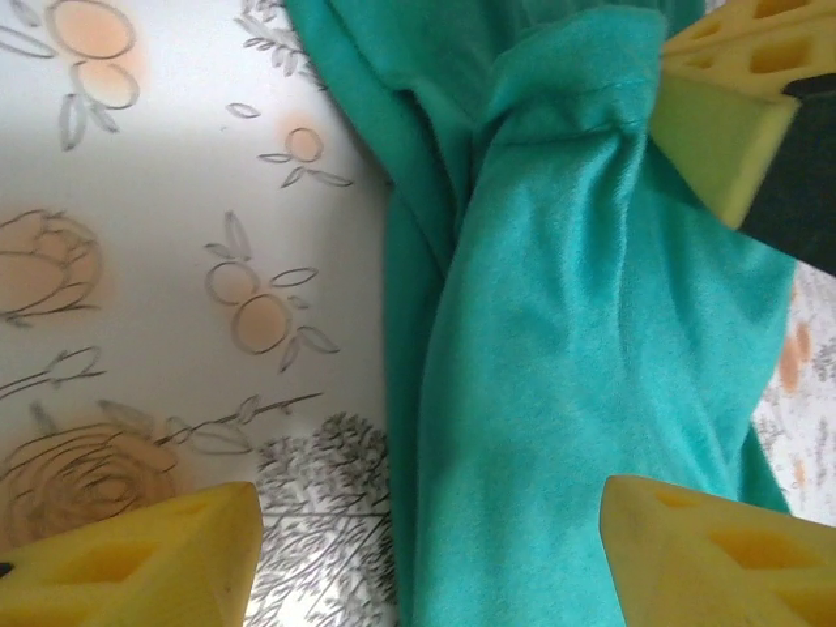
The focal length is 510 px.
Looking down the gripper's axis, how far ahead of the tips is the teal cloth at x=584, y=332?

Looks like 3.1 centimetres.

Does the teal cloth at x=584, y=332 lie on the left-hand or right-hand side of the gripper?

I'd say right.

